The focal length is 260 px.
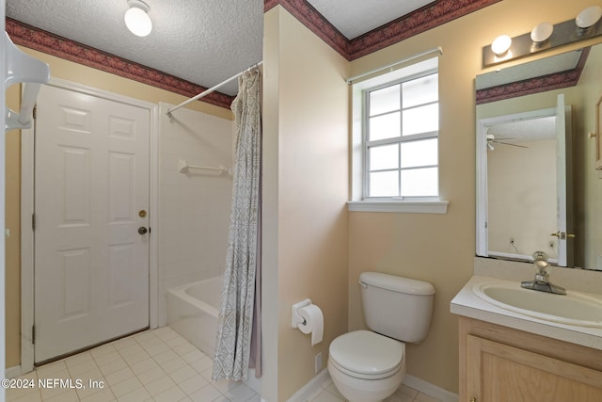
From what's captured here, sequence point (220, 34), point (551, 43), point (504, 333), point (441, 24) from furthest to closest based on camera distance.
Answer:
point (220, 34) > point (441, 24) > point (551, 43) > point (504, 333)

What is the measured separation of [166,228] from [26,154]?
1083 mm

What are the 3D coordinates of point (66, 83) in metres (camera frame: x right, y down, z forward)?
(-1.77, -0.88, 1.98)

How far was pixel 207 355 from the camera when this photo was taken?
203 cm

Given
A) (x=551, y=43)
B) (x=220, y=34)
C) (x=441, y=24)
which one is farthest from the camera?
(x=220, y=34)

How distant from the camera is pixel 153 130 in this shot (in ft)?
7.98

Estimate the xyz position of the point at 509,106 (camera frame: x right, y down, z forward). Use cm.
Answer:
(111, -50, 140)

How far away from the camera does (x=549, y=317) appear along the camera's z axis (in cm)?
94

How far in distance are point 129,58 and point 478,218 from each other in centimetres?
291

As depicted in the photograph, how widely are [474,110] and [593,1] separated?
2.03 ft

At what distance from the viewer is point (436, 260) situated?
1.60 m

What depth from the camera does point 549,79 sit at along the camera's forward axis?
129cm

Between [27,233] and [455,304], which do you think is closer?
[455,304]

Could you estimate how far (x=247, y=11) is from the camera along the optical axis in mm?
1686

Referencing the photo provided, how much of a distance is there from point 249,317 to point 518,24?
7.15ft

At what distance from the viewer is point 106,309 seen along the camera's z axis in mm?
2182

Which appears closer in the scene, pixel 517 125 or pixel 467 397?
pixel 467 397

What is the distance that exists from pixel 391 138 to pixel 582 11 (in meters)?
1.04

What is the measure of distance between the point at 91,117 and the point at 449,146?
104 inches

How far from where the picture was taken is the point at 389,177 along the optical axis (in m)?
1.96

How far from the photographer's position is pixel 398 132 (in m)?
1.90

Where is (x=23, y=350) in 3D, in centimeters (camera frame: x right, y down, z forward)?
(-190, 102, 180)

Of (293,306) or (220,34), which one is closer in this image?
(293,306)
